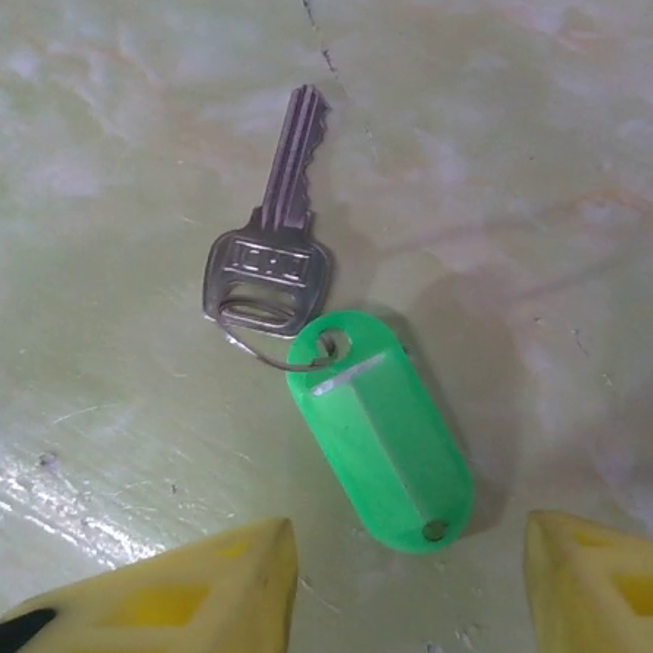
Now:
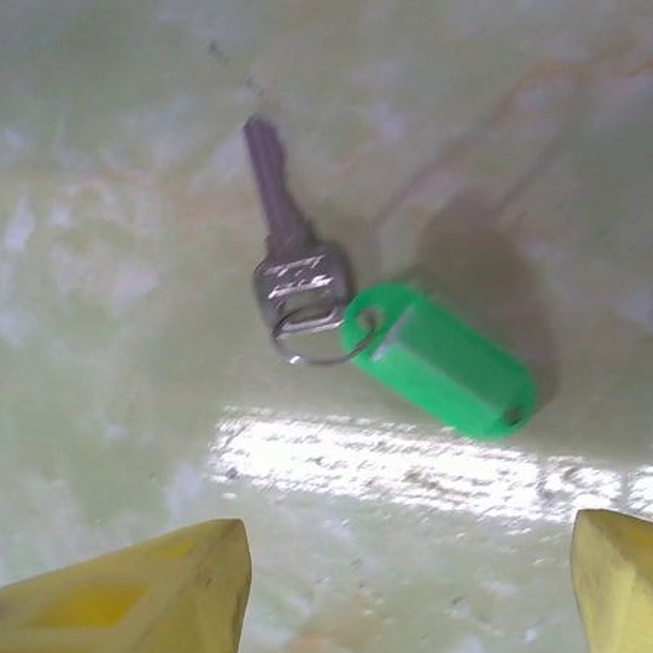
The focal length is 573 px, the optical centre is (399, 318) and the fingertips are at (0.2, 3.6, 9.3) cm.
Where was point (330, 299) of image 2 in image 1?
[291, 307]
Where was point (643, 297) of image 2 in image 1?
[623, 460]
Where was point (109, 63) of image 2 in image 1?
out of view
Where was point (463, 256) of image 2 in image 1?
[459, 331]
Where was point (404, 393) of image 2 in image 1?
[327, 447]
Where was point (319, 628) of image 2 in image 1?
out of view
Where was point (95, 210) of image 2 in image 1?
[72, 80]
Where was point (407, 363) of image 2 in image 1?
[348, 413]
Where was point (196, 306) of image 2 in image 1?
[129, 240]
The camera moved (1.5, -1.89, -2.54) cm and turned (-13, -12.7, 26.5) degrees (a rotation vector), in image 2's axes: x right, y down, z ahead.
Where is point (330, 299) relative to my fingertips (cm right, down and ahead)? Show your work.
Match in image 1: (291, 307)
Lens distortion: small
Corrected for the turn = (291, 307) rotated by (13, 12.7, -26.5) degrees = (391, 201)
Parallax in y = 201 - 299 = -98 px
Pixels from centre = 201 - 318 = -117 px
Depth = (focal length · move down - pixels from centre · move ahead) / parallax = (573 · (-1.89) - (-117) · (-2.54)) / (-98) = (-1082.97 - 297.18) / (-98) = -1380.15 / (-98) = 14.1 cm
Right of the camera = (x - centre x) · depth / focal length = (330 - 399) · 14.1 / 573 = -1.7 cm
Down from the camera = (y - centre y) · depth / focal length = (299 - 318) · 14.1 / 573 = -0.5 cm
From the fingertips = (right, down, depth) - fingertips = (-1.7, -0.5, 14.1) - (0.2, 3.6, 9.3) = (-1.9, -4.1, 4.8) cm
Is that point where the fingertips would close? no
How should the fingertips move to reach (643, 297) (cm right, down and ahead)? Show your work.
Match in image 1: (623, 460)
Lens distortion: small
Corrected for the turn = (623, 460) rotated by (13, 12.7, -26.5) degrees = (795, 182)
Parallax in x = 795 - 643 = 152 px
Pixels from centre = 795 - 399 = 396 px
Depth = (focal length · move right - pixels from centre · move ahead) / parallax = (573 · 1.5 - 396 · (-2.54)) / 152 = (859.5 - (-1005.84)) / 152 = 1865.34 / 152 = 12.3 cm
Right of the camera = (x - centre x) · depth / focal length = (643 - 399) · 12.3 / 573 = 5.2 cm
Down from the camera = (y - centre y) · depth / focal length = (297 - 318) · 12.3 / 573 = -0.5 cm
From the fingertips = (right, down, depth) - fingertips = (5.2, -0.5, 12.3) - (0.2, 3.6, 9.3) = (5.0, -4.1, 3.0) cm
Is that point where the fingertips would close? no
